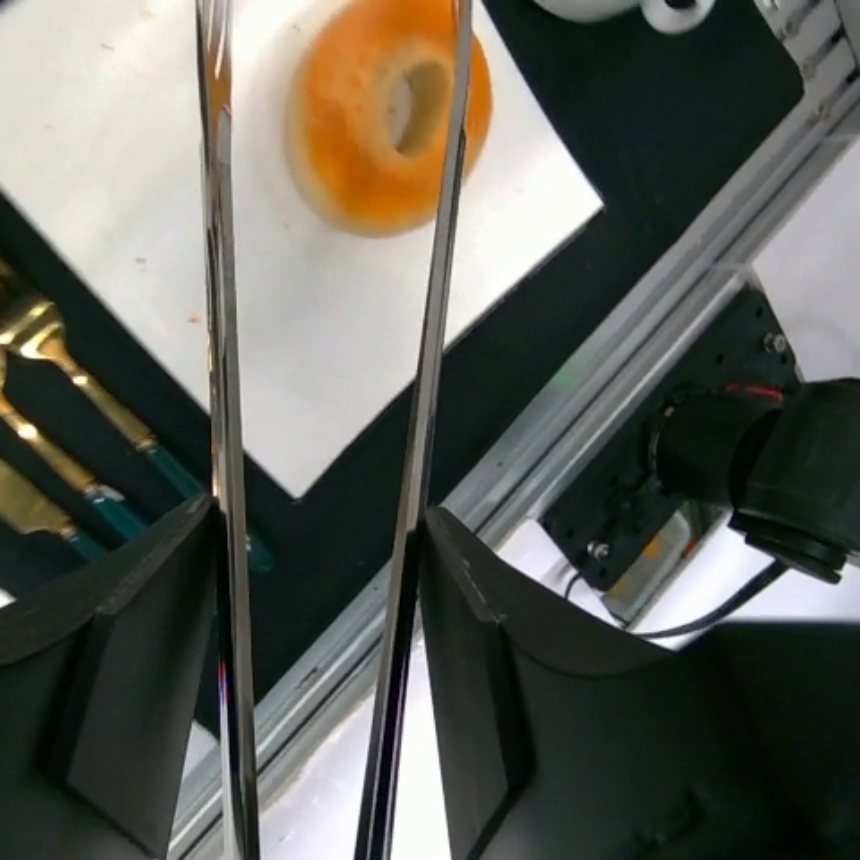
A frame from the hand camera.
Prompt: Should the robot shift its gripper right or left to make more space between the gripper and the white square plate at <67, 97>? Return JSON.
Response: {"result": "right"}

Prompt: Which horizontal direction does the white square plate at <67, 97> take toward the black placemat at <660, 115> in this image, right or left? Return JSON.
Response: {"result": "right"}

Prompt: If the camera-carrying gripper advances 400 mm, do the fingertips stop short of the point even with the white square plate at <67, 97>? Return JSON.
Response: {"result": false}

